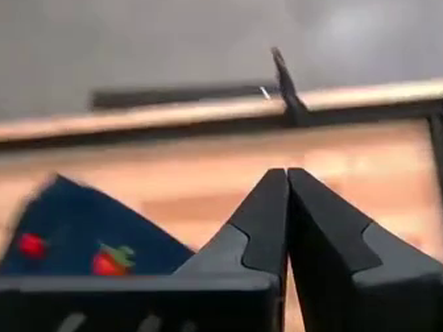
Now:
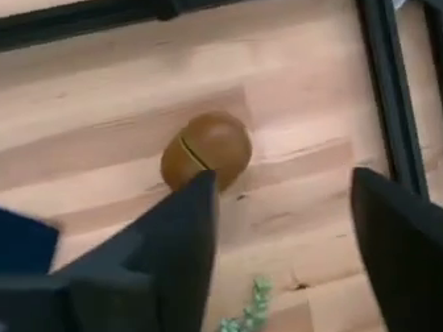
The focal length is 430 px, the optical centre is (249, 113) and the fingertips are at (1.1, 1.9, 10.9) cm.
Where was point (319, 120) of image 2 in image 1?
[397, 214]
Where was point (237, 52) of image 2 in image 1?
[340, 157]
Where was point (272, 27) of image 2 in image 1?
[367, 145]
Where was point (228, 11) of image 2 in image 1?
[336, 131]
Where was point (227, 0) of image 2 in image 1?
[335, 123]
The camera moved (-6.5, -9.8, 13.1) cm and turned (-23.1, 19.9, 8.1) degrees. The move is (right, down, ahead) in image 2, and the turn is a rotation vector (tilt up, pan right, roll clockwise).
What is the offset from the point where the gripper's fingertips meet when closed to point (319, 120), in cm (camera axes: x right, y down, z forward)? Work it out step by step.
Match in image 1: (397, 214)
Lens distortion: small
Without the rotation = (397, 214) rotated by (23.1, -19.9, -8.1) degrees = (240, 26)
Shift in y = 26 - 120 = -94 px
Pixels from centre = 26 - 113 = -87 px
Depth = (focal length * move down - pixels from centre * move ahead) / shift = (430 * (-9.8) - (-87) * 13.1) / (-94) = (-4214 - (-1139.7)) / (-94) = -3074.3 / (-94) = 32.7 cm
Right of the camera = (x - centre x) * depth / focal length = (319 - 249) * 32.7 / 430 = 5.3 cm
Down from the camera = (y - centre y) * depth / focal length = (120 - 113) * 32.7 / 430 = 0.5 cm
From the fingertips = (right, down, depth) - fingertips = (5.3, 0.5, 32.7) - (1.1, 1.9, 10.9) = (4.2, -1.4, 21.8) cm
Between the fingers? no
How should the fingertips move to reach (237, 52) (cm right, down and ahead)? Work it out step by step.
Match in image 1: (340, 157)
Lens distortion: small
Without the rotation = (340, 157) rotated by (23.1, -19.9, -8.1) degrees = (181, -24)
Shift in y = -24 - 52 = -76 px
Pixels from centre = -24 - 113 = -137 px
Depth = (focal length * move down - pixels from centre * move ahead) / shift = (430 * (-9.8) - (-137) * 13.1) / (-76) = (-4214 - (-1794.7)) / (-76) = -2419.3 / (-76) = 31.8 cm
Right of the camera = (x - centre x) * depth / focal length = (237 - 249) * 31.8 / 430 = -0.9 cm
Down from the camera = (y - centre y) * depth / focal length = (52 - 113) * 31.8 / 430 = -4.5 cm
From the fingertips = (right, down, depth) - fingertips = (-0.9, -4.5, 31.8) - (1.1, 1.9, 10.9) = (-2.0, -6.4, 20.9) cm
Between the fingers? no
